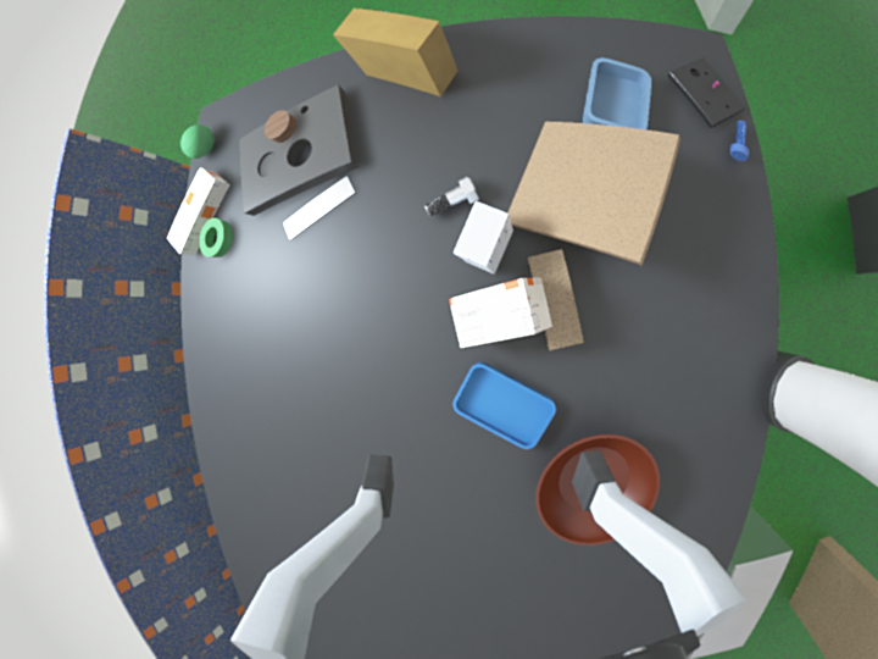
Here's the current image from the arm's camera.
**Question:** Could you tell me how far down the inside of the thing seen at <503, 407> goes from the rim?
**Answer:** About 1 centimetre.

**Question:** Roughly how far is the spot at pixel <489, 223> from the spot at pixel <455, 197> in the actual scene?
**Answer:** About 8 centimetres.

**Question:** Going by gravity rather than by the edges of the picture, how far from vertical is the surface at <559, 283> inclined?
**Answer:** About 90 degrees.

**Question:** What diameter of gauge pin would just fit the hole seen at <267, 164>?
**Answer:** About 4 centimetres.

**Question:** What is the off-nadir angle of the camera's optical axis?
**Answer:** About 15 degrees.

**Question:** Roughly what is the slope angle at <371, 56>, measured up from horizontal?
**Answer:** About 90 degrees.

